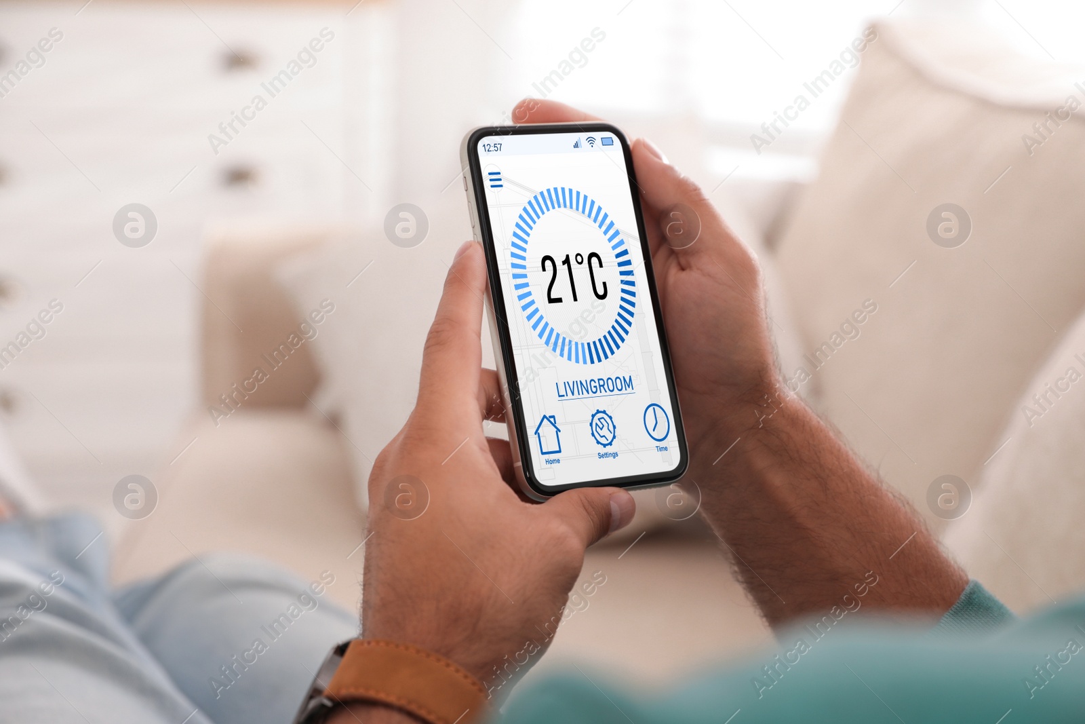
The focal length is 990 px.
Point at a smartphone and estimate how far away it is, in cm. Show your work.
Pixel: (572, 309)
Edge pixels: (536, 126), (611, 484)
Apparent size = √((611 − 536)² + (484 − 126)²) = 366 px
Actual size ≈ 14.2 cm
Depth = focal length × actual size / apparent size = 990 × 14.2 / 366 = 38.4 cm
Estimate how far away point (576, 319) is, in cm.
38.3
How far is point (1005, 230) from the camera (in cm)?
47.4
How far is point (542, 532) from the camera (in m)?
0.318
